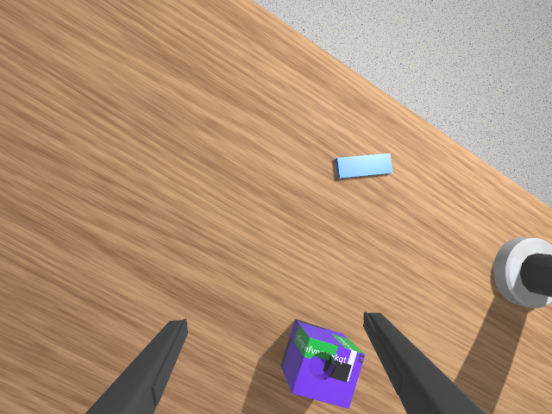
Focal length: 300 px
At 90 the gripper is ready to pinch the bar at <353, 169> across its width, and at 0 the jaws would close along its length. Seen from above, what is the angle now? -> 5°.
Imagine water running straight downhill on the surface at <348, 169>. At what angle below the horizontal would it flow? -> 0°.
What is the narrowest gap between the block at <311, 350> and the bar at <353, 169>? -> 6.8 in.
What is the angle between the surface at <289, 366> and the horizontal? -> 90°.
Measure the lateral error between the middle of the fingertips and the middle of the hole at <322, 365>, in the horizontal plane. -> 4.5 in.
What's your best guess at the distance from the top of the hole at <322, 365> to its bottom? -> 0.4 in.
